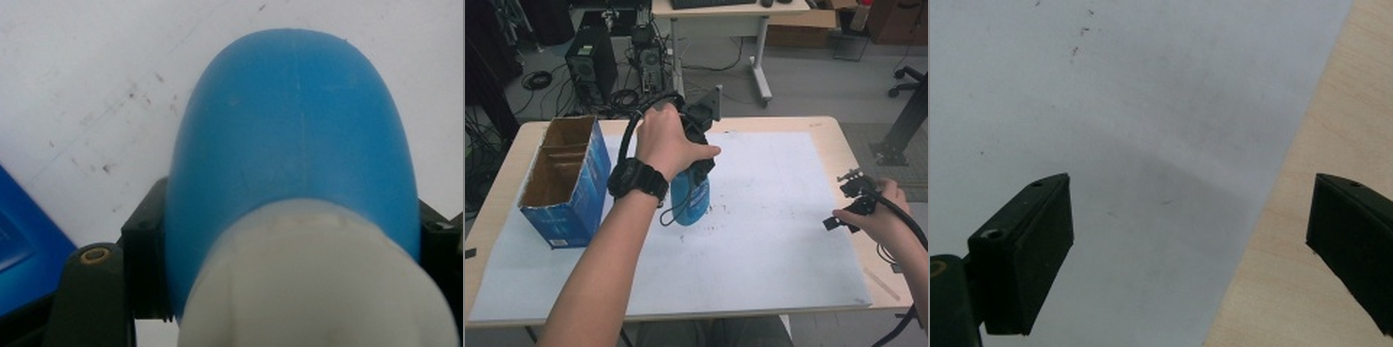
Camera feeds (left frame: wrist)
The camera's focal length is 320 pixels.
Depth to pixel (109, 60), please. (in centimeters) About 29.5 centimeters.
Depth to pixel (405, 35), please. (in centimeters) 27.9 centimeters from the camera.
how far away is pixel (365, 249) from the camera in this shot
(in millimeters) Roughly 61 millimeters.
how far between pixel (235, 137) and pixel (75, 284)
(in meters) Roughly 0.051 meters in a straight line.
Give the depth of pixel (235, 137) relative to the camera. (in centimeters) Pixel (235, 137) sits about 8.4 centimeters away.
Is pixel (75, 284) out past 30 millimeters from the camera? Yes
